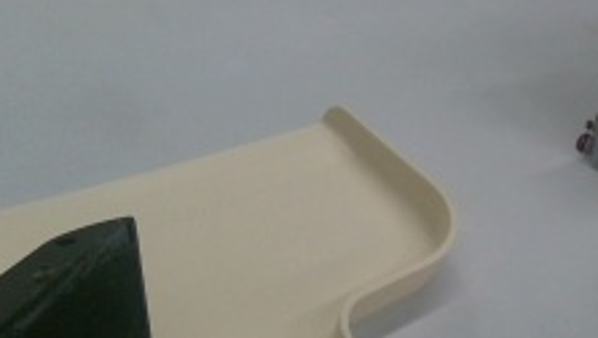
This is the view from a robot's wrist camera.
Q: Estimate depth: the surface at <245, 81>. Answer in a sentence.
A: The depth of the surface at <245, 81> is 308 mm.
Q: Estimate depth: the surface at <596, 36>. Answer in a sentence.
A: The depth of the surface at <596, 36> is 421 mm.
Q: Estimate depth: the surface at <443, 119>. Answer in a sentence.
A: The depth of the surface at <443, 119> is 302 mm.
Q: Estimate depth: the surface at <494, 164>. Answer in a sentence.
A: The depth of the surface at <494, 164> is 275 mm.
Q: Estimate depth: the surface at <199, 73>. Answer in a sentence.
A: The depth of the surface at <199, 73> is 310 mm.
Q: Estimate depth: the surface at <71, 14>. Answer in a sentence.
A: The depth of the surface at <71, 14> is 346 mm.
